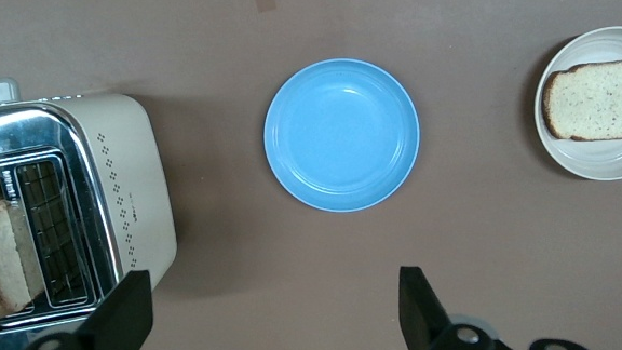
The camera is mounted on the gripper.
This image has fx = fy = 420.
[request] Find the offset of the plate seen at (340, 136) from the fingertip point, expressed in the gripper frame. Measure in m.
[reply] To land the fingertips on the plate seen at (340, 136), translate the gripper 0.057 m to the right, 0.005 m up and 0.390 m forward.
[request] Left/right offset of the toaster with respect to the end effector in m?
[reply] The left/right gap between the gripper fingers and the toaster measures 0.198 m to the left.
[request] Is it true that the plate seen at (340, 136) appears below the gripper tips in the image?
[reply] No.
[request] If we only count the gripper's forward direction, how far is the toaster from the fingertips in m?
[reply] Depth-wise, along the approach, the toaster lies in front of the fingers by 0.213 m.
